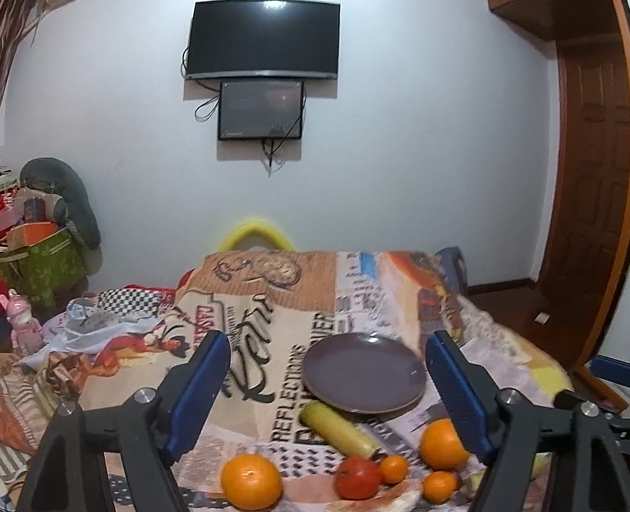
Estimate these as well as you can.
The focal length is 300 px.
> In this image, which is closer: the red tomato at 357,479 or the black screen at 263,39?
The red tomato
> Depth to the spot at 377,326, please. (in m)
About 0.574 meters
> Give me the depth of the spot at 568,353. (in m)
About 1.199 meters
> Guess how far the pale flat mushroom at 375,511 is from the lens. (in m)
About 0.201 meters
